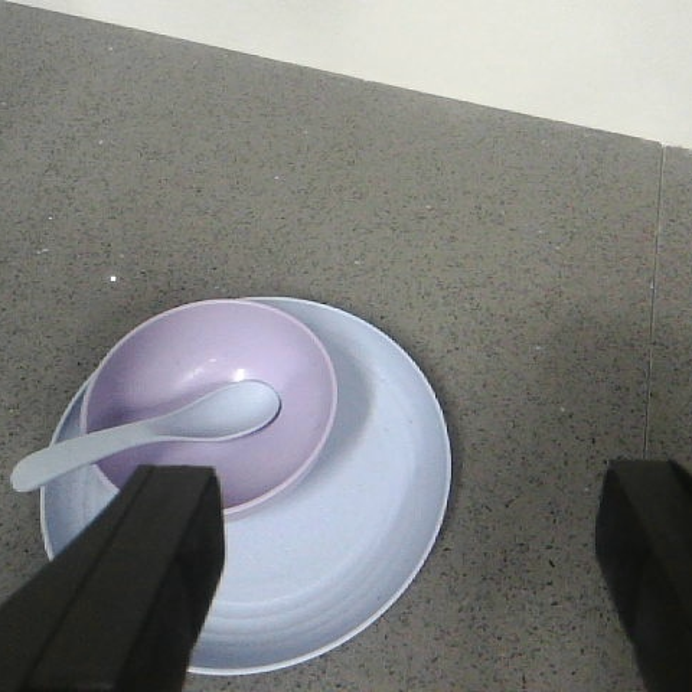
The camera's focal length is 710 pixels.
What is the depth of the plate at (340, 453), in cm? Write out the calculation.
True span ~ 19.7 cm
Opposite edges: (305, 660), (364, 321)
Span in pixels = sqrt((364 - 305)**2 + (660 - 321)**2) = 344 px
Depth = focal length * true span / span in pixels = 710 * 19.7 / 344 = 40.7 cm
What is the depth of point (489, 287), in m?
0.519
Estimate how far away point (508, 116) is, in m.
0.635
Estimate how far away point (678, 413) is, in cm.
47.1
